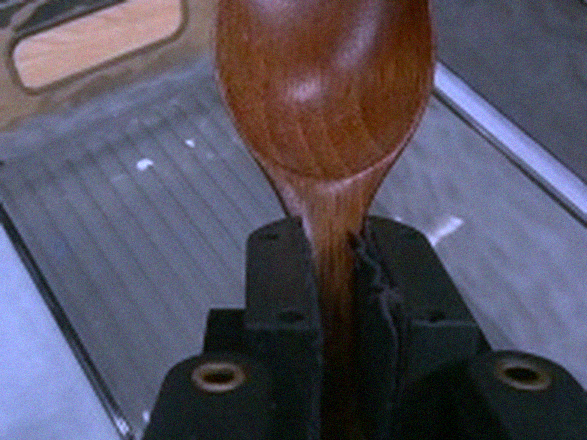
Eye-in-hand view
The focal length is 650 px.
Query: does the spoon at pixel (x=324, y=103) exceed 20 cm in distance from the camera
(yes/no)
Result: No
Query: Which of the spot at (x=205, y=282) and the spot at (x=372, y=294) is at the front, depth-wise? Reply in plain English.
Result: In this photo, of the spot at (x=205, y=282) and the spot at (x=372, y=294), the one closer to the camera is the spot at (x=372, y=294).
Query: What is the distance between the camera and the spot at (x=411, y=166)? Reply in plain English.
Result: From the lens, the spot at (x=411, y=166) is about 27 cm away.
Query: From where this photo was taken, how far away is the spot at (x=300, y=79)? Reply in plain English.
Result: Relative to the camera, the spot at (x=300, y=79) sits at a depth of 11 cm.
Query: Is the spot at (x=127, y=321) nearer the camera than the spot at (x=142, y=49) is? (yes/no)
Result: Yes
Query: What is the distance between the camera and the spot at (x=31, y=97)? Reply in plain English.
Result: The z-distance from the camera to the spot at (x=31, y=97) is 29 cm.
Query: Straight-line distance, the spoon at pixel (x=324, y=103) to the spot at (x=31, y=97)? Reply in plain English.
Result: The distance from the spoon at pixel (x=324, y=103) to the spot at (x=31, y=97) is 22 cm.
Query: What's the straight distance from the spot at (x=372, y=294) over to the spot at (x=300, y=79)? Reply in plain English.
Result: The estimated distance from the spot at (x=300, y=79) to the spot at (x=372, y=294) is 4 cm.
